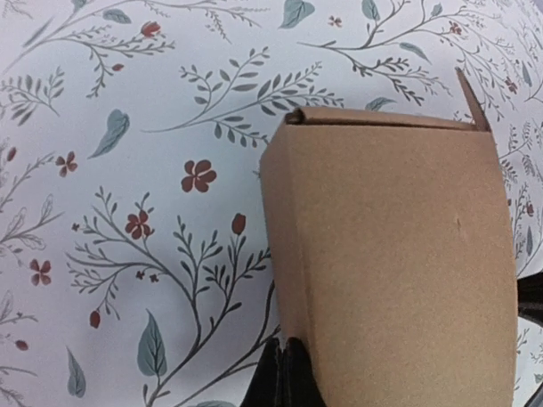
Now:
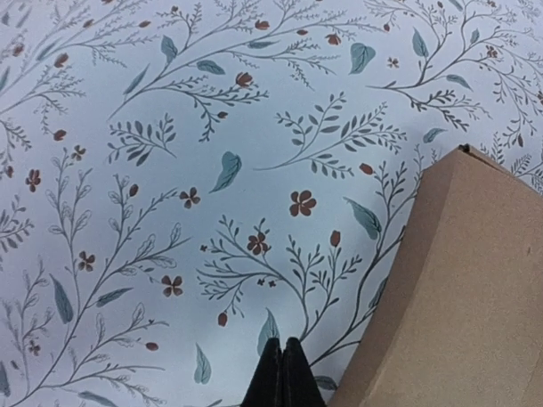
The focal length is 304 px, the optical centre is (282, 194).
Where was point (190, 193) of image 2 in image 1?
[68, 159]
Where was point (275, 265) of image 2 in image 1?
[158, 255]
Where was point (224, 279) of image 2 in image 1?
[97, 268]
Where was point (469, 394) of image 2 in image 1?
out of view
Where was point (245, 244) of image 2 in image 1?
[123, 225]
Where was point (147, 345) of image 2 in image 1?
[17, 343]
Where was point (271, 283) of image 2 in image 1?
[153, 278]
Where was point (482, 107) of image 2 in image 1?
[440, 82]
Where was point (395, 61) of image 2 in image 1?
[338, 21]
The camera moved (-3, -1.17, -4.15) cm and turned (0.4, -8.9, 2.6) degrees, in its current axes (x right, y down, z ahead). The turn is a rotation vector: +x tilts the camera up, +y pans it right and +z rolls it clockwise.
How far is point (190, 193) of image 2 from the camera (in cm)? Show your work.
In image 1: (68, 159)
Lens distortion: too large to triangulate
Depth ≈ 18.0 cm
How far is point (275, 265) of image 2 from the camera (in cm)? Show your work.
In image 1: (158, 255)
Lens distortion: too large to triangulate
Depth ≈ 17.5 cm
